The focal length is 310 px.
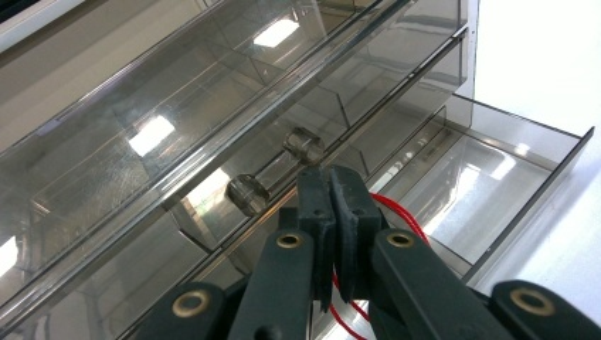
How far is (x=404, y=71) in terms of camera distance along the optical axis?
0.426 ft

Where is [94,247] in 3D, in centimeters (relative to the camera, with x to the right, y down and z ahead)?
(-5.7, 2.1, 8.4)

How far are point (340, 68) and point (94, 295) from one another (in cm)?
10.5

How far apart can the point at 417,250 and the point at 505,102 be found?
180 millimetres

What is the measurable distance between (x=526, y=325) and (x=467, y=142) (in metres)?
0.155

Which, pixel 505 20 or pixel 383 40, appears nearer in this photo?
pixel 383 40

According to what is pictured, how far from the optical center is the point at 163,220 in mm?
91

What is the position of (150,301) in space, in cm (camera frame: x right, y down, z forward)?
(-5.1, 4.4, 10.3)

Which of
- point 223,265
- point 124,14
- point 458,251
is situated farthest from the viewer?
point 124,14

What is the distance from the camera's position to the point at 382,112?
13.3 centimetres

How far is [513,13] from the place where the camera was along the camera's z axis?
24.8 centimetres

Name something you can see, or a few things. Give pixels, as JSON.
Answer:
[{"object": "red cord", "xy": [401, 210]}]

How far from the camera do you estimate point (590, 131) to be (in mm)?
130

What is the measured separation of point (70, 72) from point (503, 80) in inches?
50.23

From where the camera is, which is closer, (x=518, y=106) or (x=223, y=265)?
(x=223, y=265)

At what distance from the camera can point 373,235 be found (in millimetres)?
74

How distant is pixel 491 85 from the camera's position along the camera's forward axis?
0.210 m

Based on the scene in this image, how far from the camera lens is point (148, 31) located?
1.080 metres
